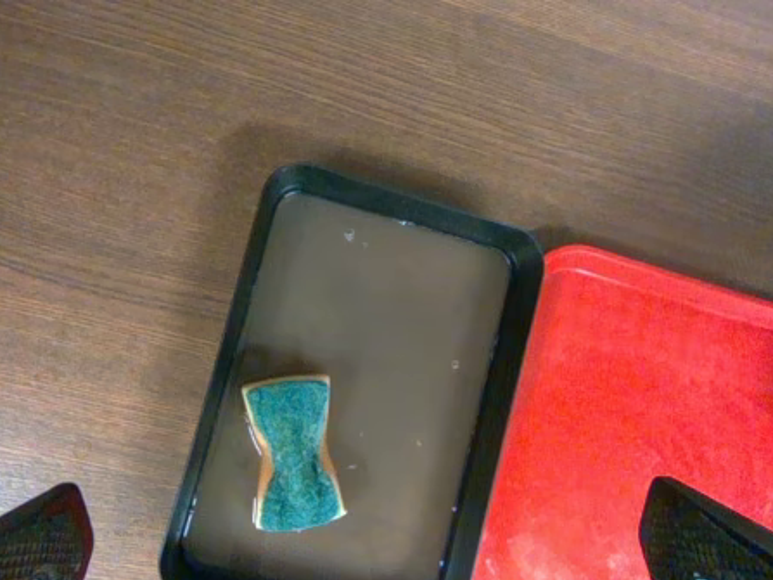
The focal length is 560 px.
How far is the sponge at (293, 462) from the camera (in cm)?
34.0
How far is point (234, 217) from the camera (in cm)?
38.0
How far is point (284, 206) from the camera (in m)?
0.381
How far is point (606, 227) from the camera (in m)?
0.423
